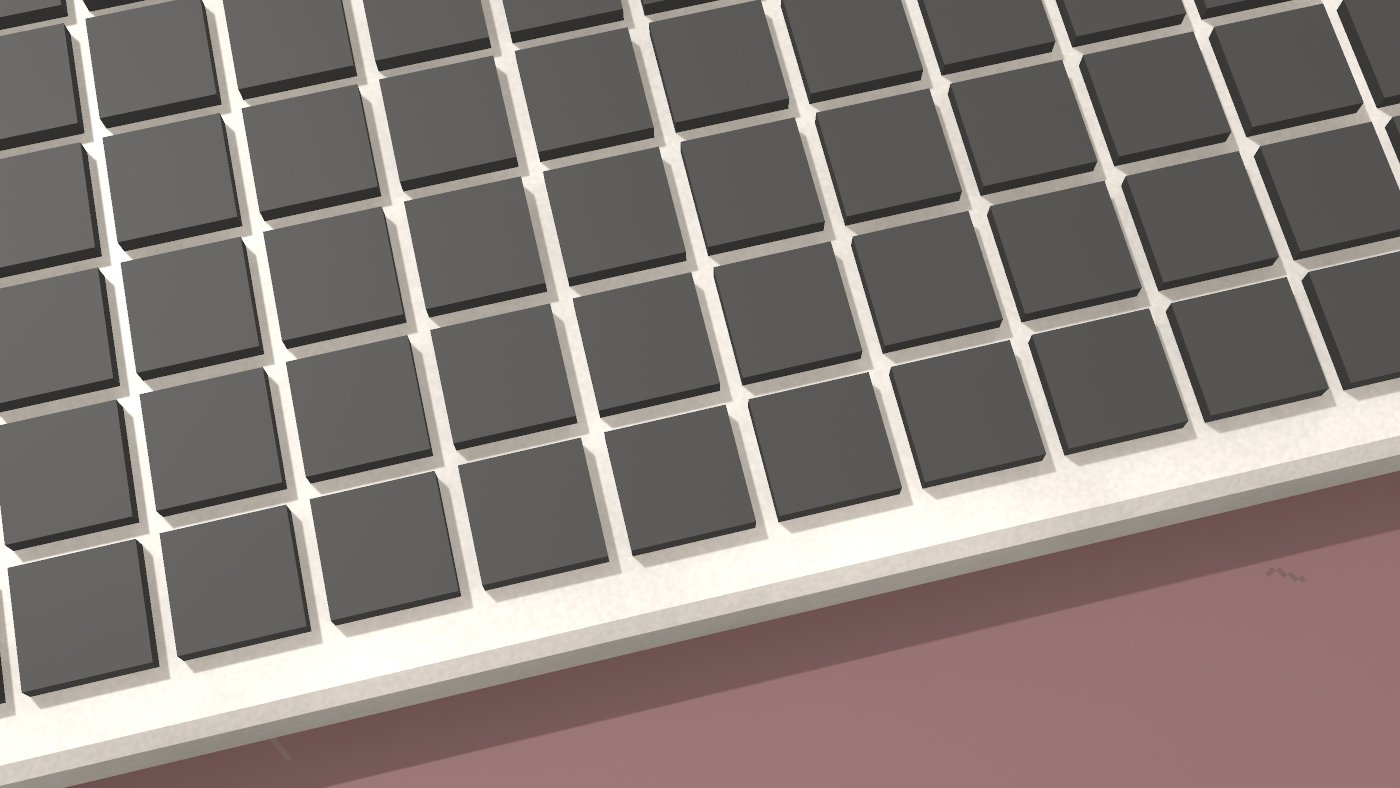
(1) From where this photo was taken, how far away is the surface at (255, 657)?
A) 15.3 centimetres B) 22.3 centimetres C) 10.5 centimetres D) 32.5 centimetres
Solution: B)
(2) the surface at (914, 233) further than 10 centimetres from cam
A) No B) Yes
Solution: B)
(3) need distance the surface at (1258, 134) to the surface at (51, 728)
A) 29.5 centimetres B) 17.6 centimetres
Solution: B)
(4) What's the camera's distance to the surface at (51, 728)?
A) 7.3 centimetres B) 12.7 centimetres C) 22.0 centimetres
Solution: C)
(5) How far into the scene is the surface at (204, 377), counting from the camera?
A) 23.6 centimetres B) 33.3 centimetres
Solution: A)
(6) Not the pixel distance, the real one: how far is the surface at (204, 377) from the surface at (486, 182)?
A) 6.8 centimetres B) 10.2 centimetres C) 4.6 centimetres D) 3.0 centimetres
Solution: C)
